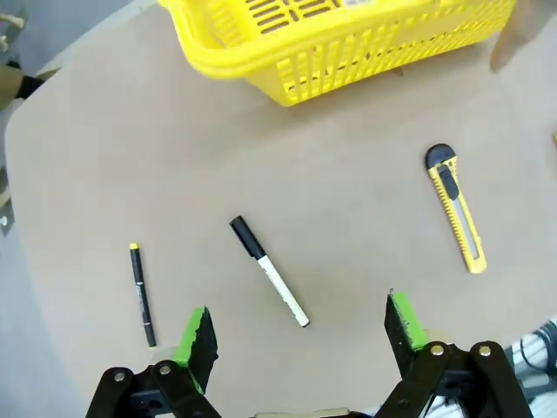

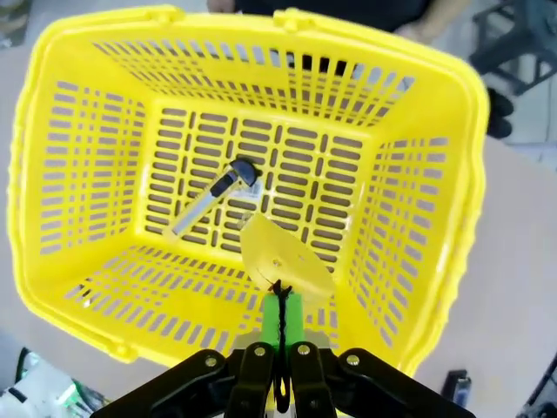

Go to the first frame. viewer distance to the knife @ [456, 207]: 300 millimetres
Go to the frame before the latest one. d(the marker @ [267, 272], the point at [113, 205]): 215 millimetres
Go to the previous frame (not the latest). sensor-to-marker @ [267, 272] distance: 324 millimetres
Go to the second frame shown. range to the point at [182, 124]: 368 millimetres
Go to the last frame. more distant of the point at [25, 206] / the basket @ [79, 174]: the basket @ [79, 174]
